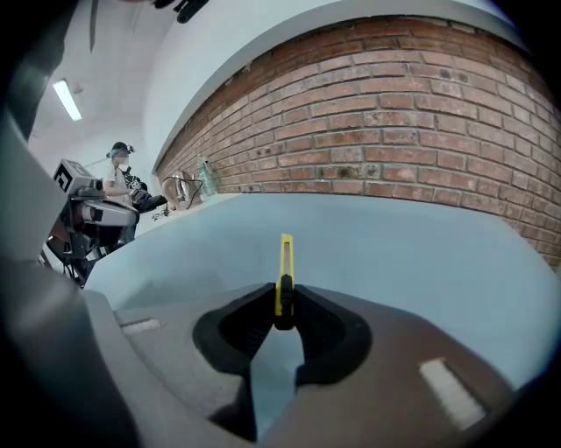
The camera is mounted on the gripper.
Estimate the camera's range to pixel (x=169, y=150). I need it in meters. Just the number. 1.278
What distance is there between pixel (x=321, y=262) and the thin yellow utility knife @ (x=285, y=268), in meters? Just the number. 0.081
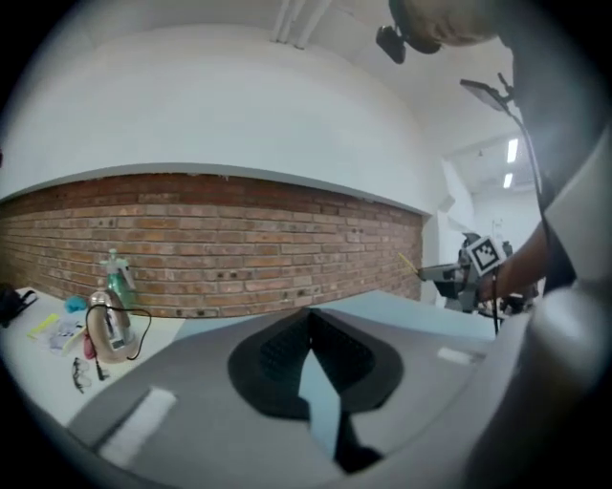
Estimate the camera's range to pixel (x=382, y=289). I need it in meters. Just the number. 1.033
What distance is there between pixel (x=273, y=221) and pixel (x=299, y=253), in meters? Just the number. 0.210
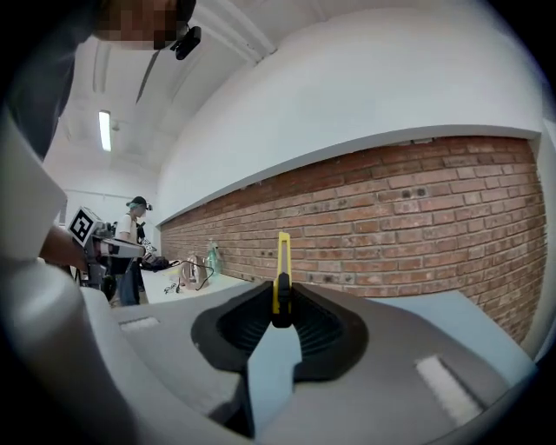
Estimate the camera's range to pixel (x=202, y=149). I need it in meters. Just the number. 1.088
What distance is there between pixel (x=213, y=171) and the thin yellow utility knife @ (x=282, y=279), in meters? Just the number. 1.070
